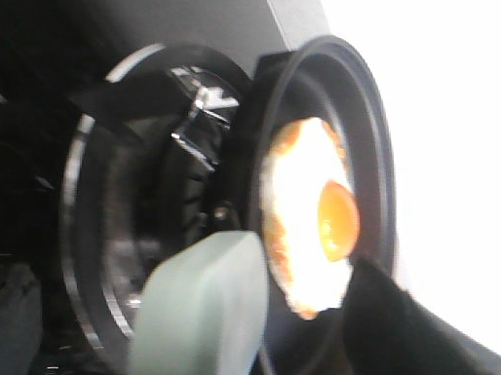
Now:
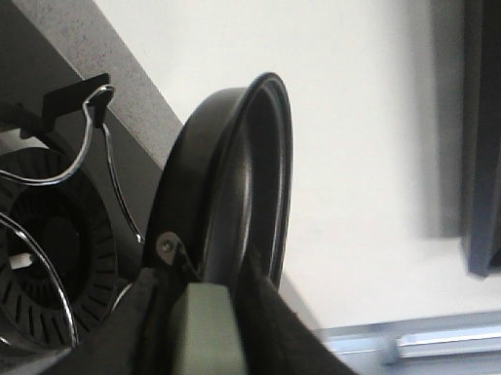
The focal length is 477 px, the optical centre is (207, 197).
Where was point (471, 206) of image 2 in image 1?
out of view
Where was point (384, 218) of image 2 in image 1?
out of view
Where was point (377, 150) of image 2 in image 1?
out of view
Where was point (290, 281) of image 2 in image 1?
hidden
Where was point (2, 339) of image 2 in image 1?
hidden
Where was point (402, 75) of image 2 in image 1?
out of view
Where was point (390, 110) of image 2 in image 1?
out of view
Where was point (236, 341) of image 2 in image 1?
on the gripper
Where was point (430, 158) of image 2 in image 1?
out of view
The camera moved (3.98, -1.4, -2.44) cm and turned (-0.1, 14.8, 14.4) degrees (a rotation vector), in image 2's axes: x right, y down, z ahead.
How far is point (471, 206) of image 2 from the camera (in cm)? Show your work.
Match in image 1: out of view, so can't triangulate
Depth ≈ 63.7 cm
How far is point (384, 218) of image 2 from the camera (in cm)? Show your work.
Match in image 1: out of view, so can't triangulate
Depth ≈ 76.9 cm
